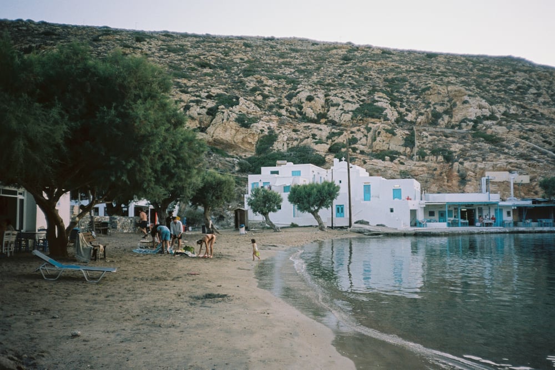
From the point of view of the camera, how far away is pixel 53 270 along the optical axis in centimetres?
1137

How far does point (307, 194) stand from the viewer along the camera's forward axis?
4309cm

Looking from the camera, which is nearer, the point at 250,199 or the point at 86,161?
the point at 86,161

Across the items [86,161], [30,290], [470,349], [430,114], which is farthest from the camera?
[430,114]

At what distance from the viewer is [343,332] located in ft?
24.9

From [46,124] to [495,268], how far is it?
17.4 meters

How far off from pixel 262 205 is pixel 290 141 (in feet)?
102

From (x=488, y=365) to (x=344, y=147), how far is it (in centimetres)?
6478

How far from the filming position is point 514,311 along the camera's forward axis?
9992 mm

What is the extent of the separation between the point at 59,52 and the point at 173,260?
7.83 m

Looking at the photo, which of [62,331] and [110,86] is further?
[110,86]

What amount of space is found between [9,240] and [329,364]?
12.4 m

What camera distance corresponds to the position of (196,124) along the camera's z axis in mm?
68250

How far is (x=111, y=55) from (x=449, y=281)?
13135 millimetres

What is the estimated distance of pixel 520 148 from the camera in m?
67.4

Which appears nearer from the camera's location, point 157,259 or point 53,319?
point 53,319

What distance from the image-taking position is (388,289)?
41.2 feet

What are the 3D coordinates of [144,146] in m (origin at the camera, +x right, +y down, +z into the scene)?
(-3.82, -1.11, 12.45)

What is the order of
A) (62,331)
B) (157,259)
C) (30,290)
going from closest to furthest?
(62,331)
(30,290)
(157,259)

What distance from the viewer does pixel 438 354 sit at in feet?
22.2

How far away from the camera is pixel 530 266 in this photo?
18531 millimetres

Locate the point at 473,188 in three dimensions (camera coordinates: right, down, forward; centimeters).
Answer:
(2759, 51, 6103)

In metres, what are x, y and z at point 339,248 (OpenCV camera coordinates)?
(3.98, 4.02, 27.62)
